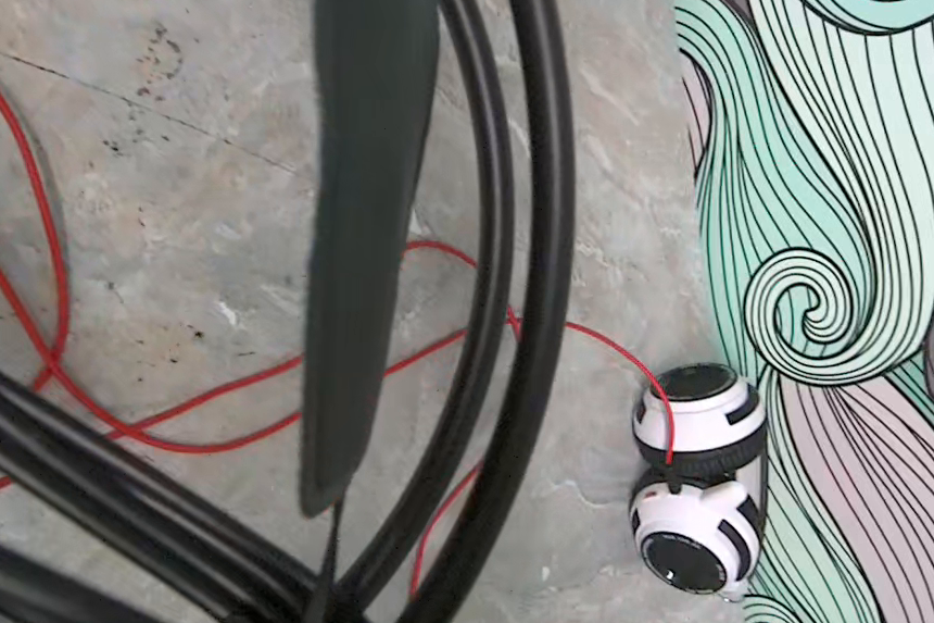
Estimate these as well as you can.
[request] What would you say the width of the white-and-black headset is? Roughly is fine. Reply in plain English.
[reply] I'd estimate 9 centimetres.
